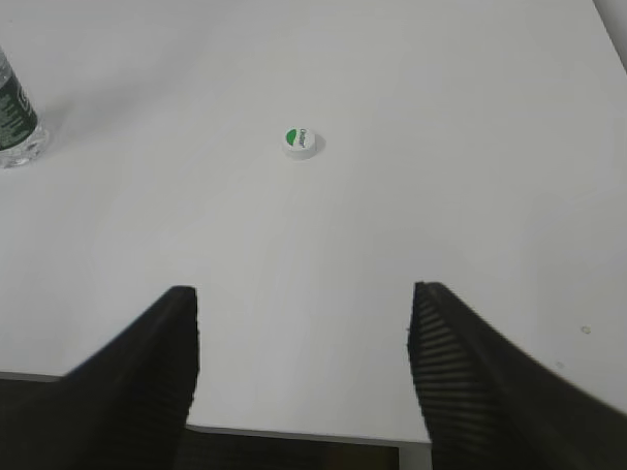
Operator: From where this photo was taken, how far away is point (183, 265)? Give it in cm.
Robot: 39.0 centimeters
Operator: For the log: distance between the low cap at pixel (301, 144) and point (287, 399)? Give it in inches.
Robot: 8.6 inches
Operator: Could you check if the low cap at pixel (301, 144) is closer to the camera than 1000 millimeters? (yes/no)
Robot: yes
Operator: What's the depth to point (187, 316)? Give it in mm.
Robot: 106 millimeters
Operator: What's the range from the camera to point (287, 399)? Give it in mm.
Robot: 338 millimeters
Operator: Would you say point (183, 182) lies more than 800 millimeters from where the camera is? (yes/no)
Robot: no
